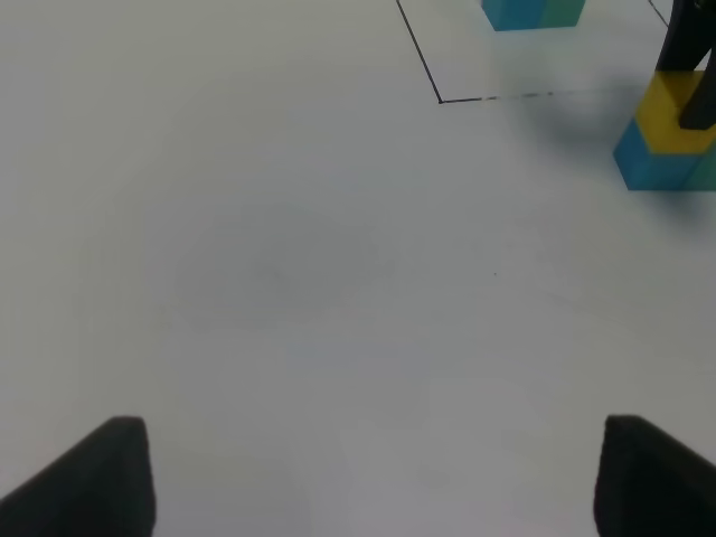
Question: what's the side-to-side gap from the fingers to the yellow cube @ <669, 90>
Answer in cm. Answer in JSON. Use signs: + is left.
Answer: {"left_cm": -20.2}

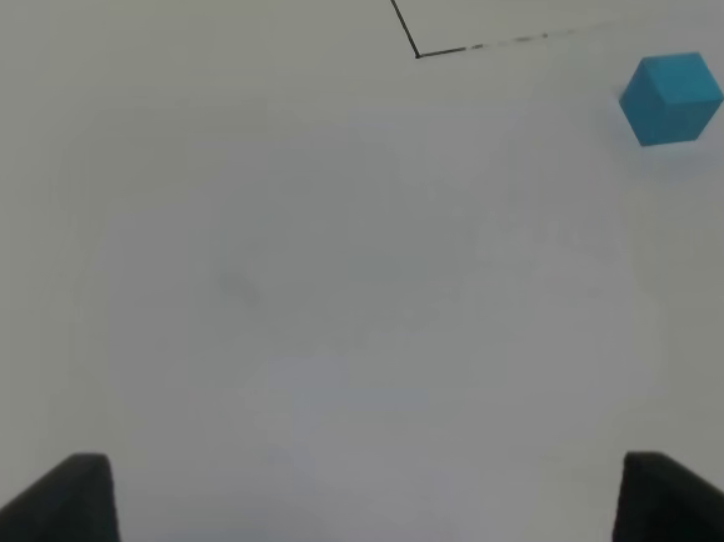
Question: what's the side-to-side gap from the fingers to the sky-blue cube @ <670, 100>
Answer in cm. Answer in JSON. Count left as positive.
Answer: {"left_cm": -18.9}

